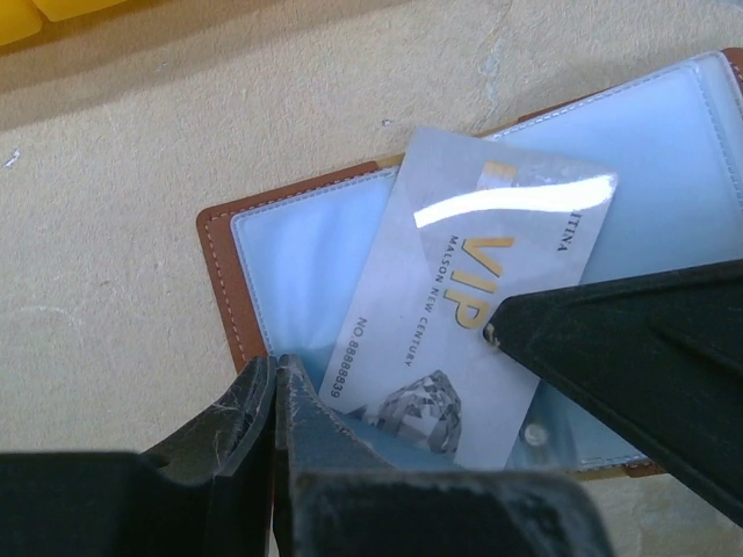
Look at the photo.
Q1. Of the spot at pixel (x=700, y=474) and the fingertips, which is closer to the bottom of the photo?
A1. The spot at pixel (x=700, y=474).

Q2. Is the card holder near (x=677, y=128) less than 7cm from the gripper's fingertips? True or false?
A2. False.

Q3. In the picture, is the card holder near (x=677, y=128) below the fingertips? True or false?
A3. False.

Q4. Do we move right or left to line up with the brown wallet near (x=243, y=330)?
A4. Left.

